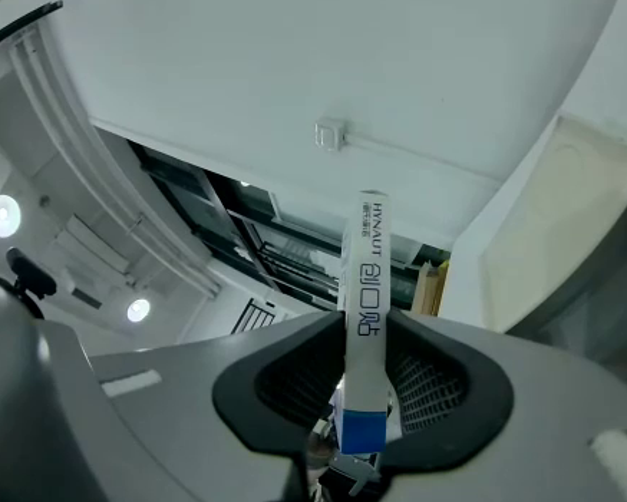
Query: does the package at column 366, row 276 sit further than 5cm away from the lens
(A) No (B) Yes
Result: B
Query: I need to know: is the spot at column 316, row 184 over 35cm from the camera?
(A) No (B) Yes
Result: B
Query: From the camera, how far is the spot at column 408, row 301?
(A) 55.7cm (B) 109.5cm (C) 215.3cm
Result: C
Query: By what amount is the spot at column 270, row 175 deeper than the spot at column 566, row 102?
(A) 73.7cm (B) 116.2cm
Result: A
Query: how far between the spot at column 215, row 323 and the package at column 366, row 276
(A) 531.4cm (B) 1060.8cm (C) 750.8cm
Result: A
